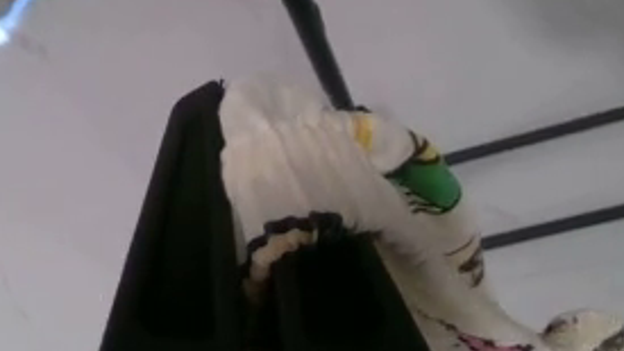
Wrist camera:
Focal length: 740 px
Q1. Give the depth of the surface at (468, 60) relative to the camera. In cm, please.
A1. Close to 125.6 cm.

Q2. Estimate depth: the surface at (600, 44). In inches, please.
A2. Maybe 47.9 in.

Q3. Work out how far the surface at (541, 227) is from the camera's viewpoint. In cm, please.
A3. The surface at (541, 227) sits about 111.0 cm away.

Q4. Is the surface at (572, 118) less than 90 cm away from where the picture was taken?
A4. no

